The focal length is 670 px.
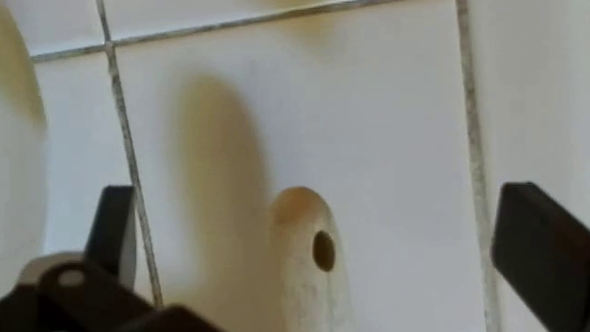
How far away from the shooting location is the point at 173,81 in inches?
7.90

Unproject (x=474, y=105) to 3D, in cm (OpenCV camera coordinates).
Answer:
(5.2, -1.8, 21.0)

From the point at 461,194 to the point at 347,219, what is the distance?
35 millimetres

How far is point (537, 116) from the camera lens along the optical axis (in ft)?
0.694

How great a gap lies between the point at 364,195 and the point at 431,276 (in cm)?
3.3

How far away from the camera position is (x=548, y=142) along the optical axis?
214mm

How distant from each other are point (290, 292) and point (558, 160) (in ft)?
0.304

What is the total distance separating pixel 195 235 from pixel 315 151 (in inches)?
1.82

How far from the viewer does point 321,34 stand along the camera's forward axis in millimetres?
201

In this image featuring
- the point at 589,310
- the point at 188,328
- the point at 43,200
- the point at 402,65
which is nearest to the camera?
the point at 188,328

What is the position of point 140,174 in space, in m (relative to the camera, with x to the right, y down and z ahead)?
(-0.048, 0.003, 0.206)

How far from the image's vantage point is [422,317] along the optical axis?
8.78 inches

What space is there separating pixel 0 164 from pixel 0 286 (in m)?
0.037

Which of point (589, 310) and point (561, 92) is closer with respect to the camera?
point (589, 310)

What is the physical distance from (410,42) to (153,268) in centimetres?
10.5

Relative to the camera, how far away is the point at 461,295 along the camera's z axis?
22.2 centimetres

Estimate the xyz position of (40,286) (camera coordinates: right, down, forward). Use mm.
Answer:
(-43, 20, 109)

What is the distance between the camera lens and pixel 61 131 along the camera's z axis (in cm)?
20.2

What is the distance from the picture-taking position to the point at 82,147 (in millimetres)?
203

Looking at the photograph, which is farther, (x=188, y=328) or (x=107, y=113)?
(x=107, y=113)

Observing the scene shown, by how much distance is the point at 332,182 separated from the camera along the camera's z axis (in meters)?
0.211

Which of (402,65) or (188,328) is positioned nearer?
(188,328)

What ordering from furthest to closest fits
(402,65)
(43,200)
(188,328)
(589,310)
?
(402,65)
(43,200)
(589,310)
(188,328)
